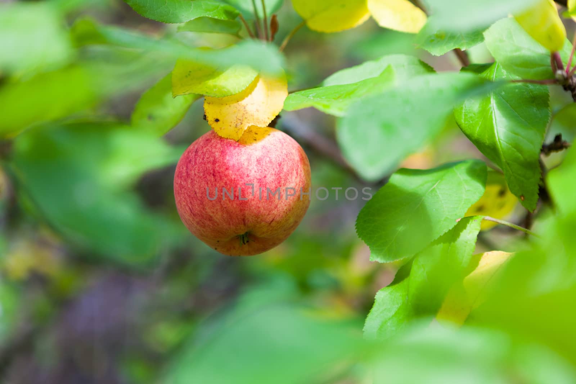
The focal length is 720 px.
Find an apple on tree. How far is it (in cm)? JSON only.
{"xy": [249, 187], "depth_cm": 34.2}
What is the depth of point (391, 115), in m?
0.270
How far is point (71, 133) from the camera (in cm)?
28.4
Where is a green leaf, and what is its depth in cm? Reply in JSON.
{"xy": [178, 50], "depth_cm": 26.0}
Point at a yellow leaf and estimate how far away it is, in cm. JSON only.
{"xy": [210, 79], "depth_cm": 33.3}
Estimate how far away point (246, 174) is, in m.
0.340
